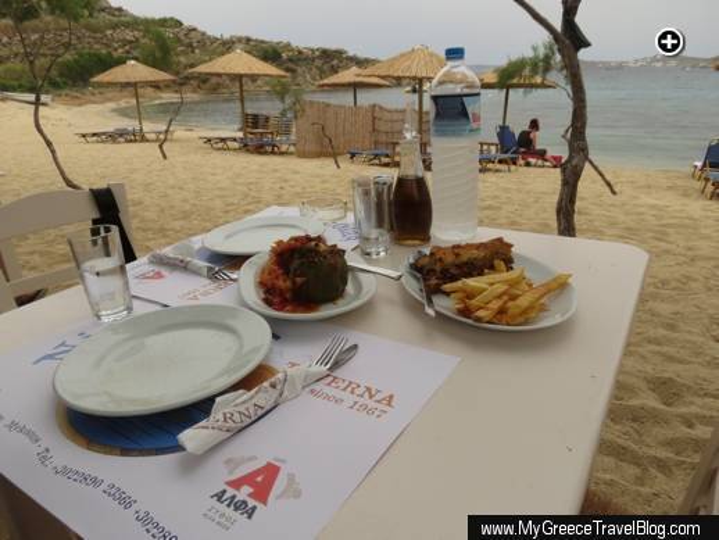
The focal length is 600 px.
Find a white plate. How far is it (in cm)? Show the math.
Location: (163, 360)
Opposite edges: (57, 387), (268, 332)
Size in the image = sqrt((268 - 57)^2 + (387 - 332)^2) = 218 px
Physical size: about 24.3 cm
Distance from the camera = focal length * physical size / size in the image = 600 * 24.3 / 218 = 66.9 cm
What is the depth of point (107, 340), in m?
0.70
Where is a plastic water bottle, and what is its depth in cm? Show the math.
Location: (454, 149)
Opposite edges: (454, 240), (455, 47)
Size in the image = sqrt((455 - 454)^2 + (240 - 47)^2) = 193 px
Physical size: about 33.2 cm
Distance from the camera = focal length * physical size / size in the image = 600 * 33.2 / 193 = 103.2 cm
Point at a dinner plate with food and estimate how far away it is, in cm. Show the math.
Location: (492, 286)
Opposite edges: (405, 268), (576, 303)
Size in the image = sqrt((576 - 405)^2 + (303 - 268)^2) = 175 px
Physical size: about 22.7 cm
Distance from the camera = focal length * physical size / size in the image = 600 * 22.7 / 175 = 77.8 cm
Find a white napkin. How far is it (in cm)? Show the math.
Location: (247, 407)
Opposite edges: (181, 444), (324, 368)
Size in the image = sqrt((324 - 181)^2 + (444 - 368)^2) = 162 px
Physical size: about 15.9 cm
Distance from the camera = focal length * physical size / size in the image = 600 * 15.9 / 162 = 58.9 cm
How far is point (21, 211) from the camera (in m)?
1.11
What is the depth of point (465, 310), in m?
0.75
